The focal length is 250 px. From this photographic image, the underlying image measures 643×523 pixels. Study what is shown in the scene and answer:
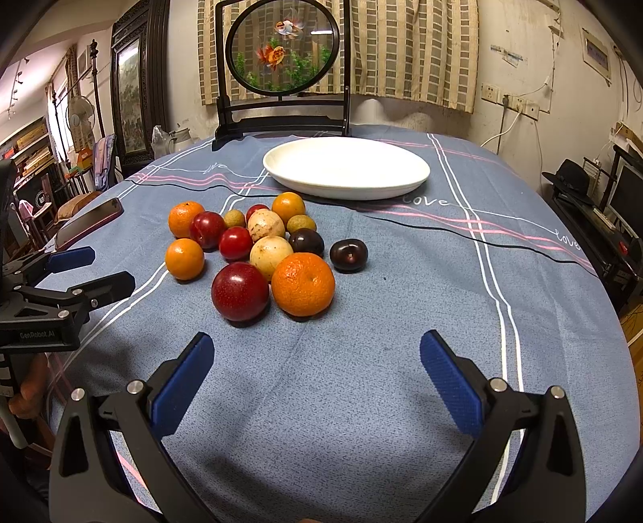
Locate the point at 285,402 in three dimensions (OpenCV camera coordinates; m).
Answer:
(-0.019, 0.079, 0.124)

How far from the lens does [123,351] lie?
0.135m

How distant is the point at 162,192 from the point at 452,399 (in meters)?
0.468

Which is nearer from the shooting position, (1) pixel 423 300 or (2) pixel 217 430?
(2) pixel 217 430

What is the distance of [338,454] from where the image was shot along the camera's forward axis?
3.95 inches

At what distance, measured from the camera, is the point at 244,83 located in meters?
0.500

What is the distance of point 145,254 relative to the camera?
0.755 ft

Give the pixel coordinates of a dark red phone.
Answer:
(90, 223)

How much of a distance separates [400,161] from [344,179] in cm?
12.1

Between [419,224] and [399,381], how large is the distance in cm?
18.0

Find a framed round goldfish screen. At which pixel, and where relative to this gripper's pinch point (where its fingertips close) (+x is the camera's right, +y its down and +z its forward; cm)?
(283, 77), offset (-8.9, -49.7, 35.3)

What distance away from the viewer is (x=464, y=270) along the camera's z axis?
0.661 ft

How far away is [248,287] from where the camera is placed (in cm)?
15.4

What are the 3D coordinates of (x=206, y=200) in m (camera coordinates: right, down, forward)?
(-0.160, -0.090, 0.322)

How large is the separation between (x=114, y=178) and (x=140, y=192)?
1.733 metres

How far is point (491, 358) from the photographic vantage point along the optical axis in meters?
0.130

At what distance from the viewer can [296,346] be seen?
0.153m

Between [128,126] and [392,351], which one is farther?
[128,126]

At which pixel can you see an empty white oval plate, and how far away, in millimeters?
(346, 167), 390 millimeters

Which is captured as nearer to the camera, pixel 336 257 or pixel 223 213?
pixel 336 257
